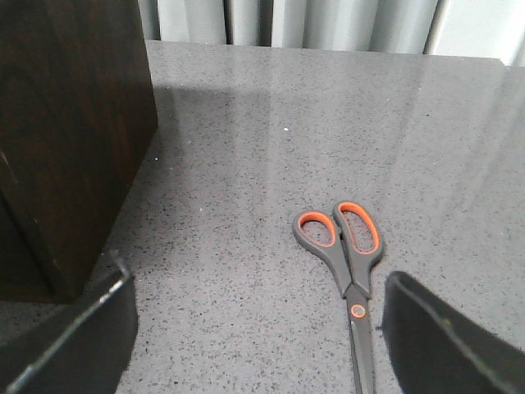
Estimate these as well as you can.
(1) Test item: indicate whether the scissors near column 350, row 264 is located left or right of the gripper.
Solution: Right!
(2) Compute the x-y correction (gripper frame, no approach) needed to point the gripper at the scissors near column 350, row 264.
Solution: Move the gripper 7.3 centimetres to the right and 10.7 centimetres down.
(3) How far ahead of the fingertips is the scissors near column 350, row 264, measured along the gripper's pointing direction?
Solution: 19.3 centimetres or so.
